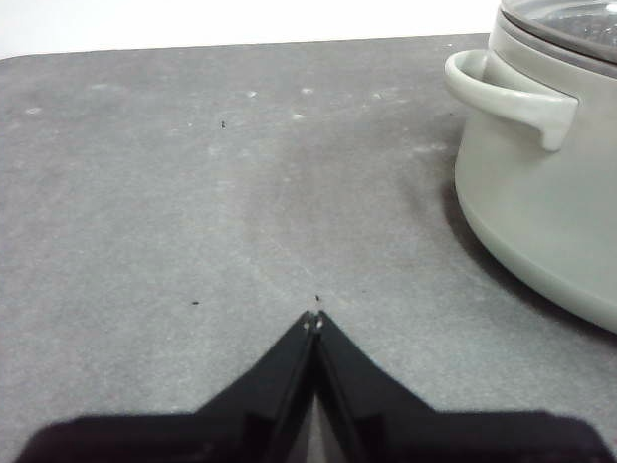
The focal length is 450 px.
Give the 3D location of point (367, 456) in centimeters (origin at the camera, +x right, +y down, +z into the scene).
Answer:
(0.8, 3.1, 6.3)

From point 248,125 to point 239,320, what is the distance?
0.25 metres

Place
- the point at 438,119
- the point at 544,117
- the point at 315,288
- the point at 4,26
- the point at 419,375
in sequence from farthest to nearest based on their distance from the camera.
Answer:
the point at 4,26
the point at 438,119
the point at 315,288
the point at 419,375
the point at 544,117

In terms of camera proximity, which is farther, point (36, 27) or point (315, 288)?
point (36, 27)

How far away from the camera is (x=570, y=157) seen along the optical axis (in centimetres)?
19.6

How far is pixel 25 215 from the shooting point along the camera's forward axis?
33.2 cm

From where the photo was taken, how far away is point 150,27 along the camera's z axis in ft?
2.15

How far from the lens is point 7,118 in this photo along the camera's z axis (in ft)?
1.54

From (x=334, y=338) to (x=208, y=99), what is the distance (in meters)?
0.45

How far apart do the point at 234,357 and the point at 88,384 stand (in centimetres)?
7.0

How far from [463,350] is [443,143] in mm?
233

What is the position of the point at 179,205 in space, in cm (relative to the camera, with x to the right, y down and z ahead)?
(-9.6, -1.9, 33.9)

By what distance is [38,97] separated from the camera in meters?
0.52

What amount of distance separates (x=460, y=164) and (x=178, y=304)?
0.20m

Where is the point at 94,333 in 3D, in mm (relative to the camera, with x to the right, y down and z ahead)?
(-115, 55, 245)

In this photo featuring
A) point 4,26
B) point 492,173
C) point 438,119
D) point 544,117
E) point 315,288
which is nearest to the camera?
point 544,117

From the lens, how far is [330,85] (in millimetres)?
533

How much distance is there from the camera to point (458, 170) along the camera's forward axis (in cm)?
29.5

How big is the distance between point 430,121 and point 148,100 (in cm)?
30.4

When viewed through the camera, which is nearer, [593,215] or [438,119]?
[593,215]

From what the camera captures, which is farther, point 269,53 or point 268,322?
point 269,53

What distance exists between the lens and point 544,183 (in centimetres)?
21.1

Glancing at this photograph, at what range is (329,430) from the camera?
10.1 centimetres
